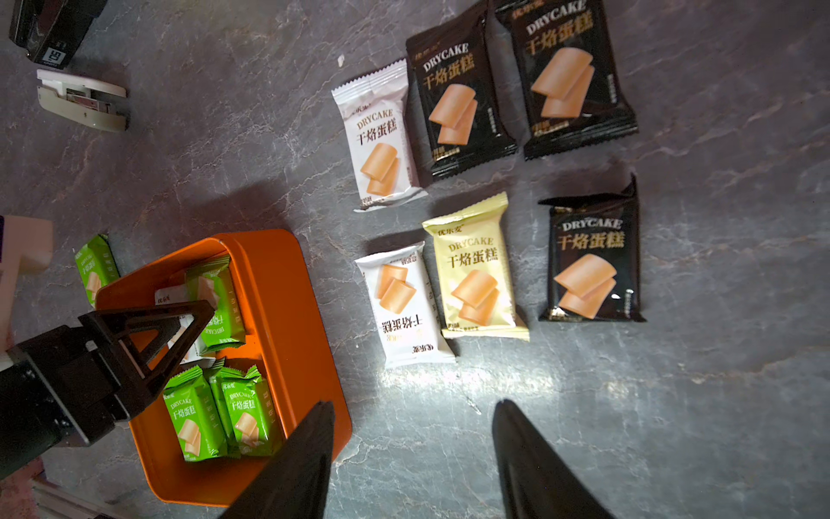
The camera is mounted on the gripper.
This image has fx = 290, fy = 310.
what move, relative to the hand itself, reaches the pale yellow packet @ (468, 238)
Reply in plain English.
0.04 meters to the right, 0.01 meters up and 0.11 meters forward in the hand's frame.
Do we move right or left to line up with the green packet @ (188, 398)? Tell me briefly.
Confirmed: left.
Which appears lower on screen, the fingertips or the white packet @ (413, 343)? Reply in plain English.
In the picture, the fingertips appear lower than the white packet @ (413, 343).
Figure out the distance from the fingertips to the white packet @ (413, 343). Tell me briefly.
approx 0.11 meters
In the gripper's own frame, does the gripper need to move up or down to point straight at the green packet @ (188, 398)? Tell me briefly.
You'd move down.
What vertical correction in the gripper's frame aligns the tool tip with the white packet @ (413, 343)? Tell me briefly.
It's 0.06 meters down.
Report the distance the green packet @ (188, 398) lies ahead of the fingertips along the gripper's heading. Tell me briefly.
Around 0.12 meters forward.
